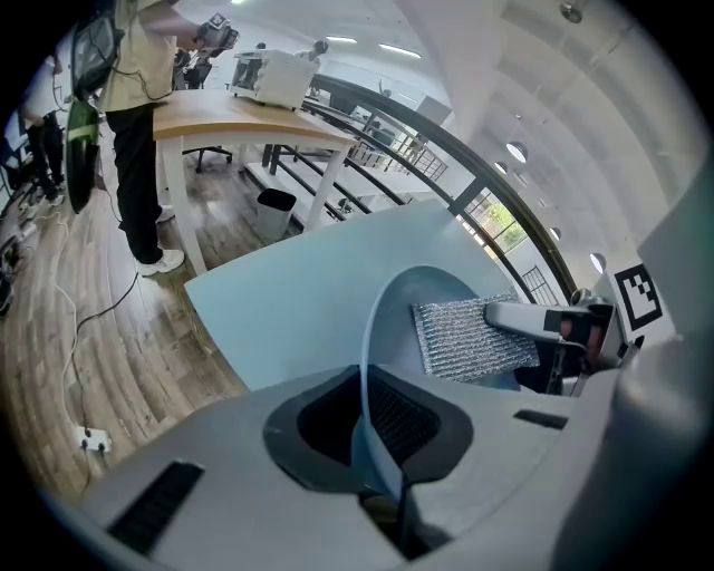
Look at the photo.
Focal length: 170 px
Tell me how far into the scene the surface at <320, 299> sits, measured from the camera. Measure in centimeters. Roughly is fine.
14 cm

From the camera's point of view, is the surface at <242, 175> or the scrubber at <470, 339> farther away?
the surface at <242, 175>

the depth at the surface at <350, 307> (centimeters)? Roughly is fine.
15 cm

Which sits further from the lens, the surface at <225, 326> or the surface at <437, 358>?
the surface at <437, 358>

